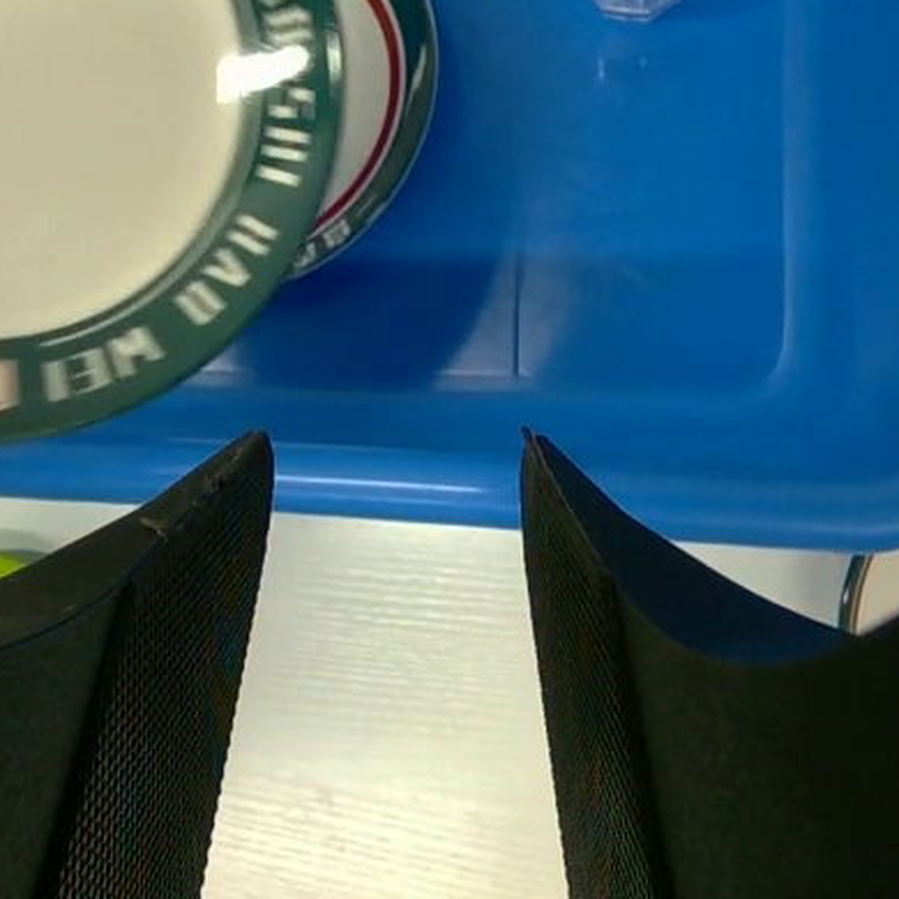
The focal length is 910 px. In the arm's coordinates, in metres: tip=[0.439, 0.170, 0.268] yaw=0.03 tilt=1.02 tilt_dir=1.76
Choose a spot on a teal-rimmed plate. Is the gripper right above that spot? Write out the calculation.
Teal-rimmed plate: at (5, 47)
Where the gripper would land: (564, 457)
Offset right in the image ≈ -0.127 m
Offset up in the image ≈ 0.110 m
Image right, in the arm's axes = (cos(yaw), sin(yaw)) = (cos(0.03), sin(0.03)) = (1.000, 0.030)
Image up, in the arm's axes = (-sin(yaw), cos(yaw)) = (-0.030, 1.000)
Move = offset right × image right + offset up × image up = -0.127 × (1.000, 0.030) + 0.110 × (-0.030, 1.000) = (-0.130, 0.106) m
Goal = tip + move = (0.439, 0.170) + (-0.130, 0.106) = (0.309, 0.276) m
Length of the move = √((-0.130)² + 0.106²) = 0.168 m
Lined up (within 0.02 m)? 0.168 ≥ 0.02, so no
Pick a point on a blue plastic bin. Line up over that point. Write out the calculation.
Blue plastic bin: at (738, 243)
Where the gripper would land: (564, 457)
Offset right in the image ≈ 0.075 m
Offset up in the image ≈ 0.088 m
Image right, in the arm's axes = (cos(yaw), sin(yaw)) = (cos(0.03), sin(0.03)) = (1.000, 0.030)
Image up, in the arm's axes = (-sin(yaw), cos(yaw)) = (-0.030, 1.000)
Move = offset right × image right + offset up × image up = 0.075 × (1.000, 0.030) + 0.088 × (-0.030, 1.000) = (0.072, 0.090) m
Goal = tip + move = (0.439, 0.170) + (0.072, 0.090) = (0.511, 0.260) m
Length of the move = √(0.072² + 0.090²) = 0.115 m
Lined up to begin with (within 0.02 m)? 0.115 ≥ 0.02, so no
